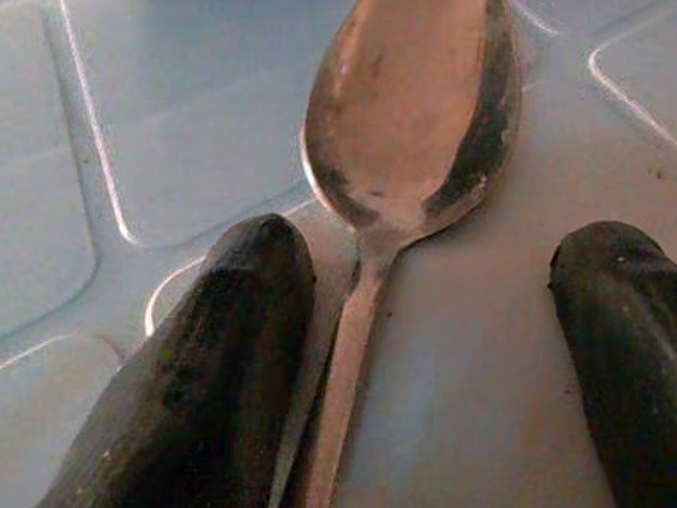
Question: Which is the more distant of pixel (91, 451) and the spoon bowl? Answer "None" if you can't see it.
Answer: The spoon bowl.

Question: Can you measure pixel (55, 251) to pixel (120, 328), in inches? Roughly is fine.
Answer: 1 in.

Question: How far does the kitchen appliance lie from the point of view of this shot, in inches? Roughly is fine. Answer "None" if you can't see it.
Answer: None

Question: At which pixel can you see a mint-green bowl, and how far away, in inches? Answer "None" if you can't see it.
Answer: None

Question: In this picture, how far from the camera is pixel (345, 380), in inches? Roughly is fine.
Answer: 4 in.

